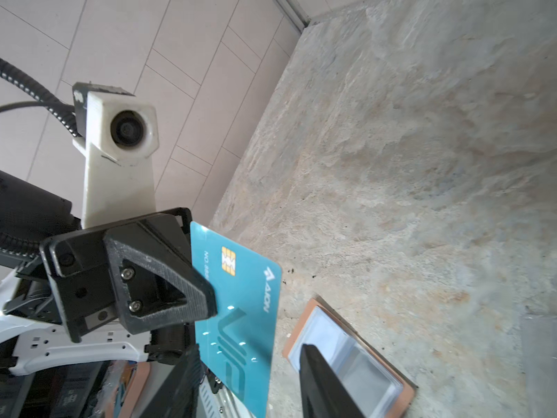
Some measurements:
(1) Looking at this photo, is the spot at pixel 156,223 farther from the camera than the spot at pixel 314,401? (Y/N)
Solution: Y
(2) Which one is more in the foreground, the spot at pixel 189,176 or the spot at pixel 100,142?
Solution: spot at pixel 100,142
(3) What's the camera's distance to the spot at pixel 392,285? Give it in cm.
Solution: 32.2
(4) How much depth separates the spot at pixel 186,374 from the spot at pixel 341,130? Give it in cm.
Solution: 40.3
